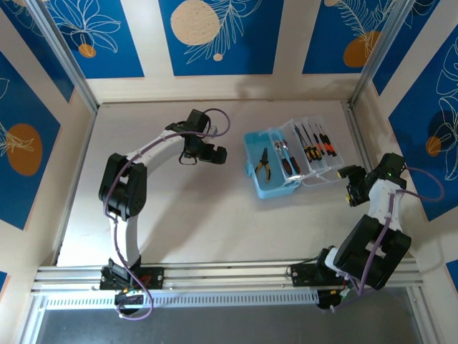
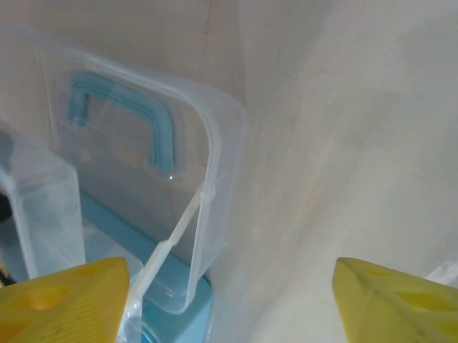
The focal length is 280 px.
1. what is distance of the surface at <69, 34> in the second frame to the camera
24.5 cm
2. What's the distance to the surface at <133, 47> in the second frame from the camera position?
20.9 cm
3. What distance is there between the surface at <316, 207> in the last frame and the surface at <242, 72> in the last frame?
9.3 cm
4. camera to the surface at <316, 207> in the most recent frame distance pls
17.1 cm
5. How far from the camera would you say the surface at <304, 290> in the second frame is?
19.8 cm
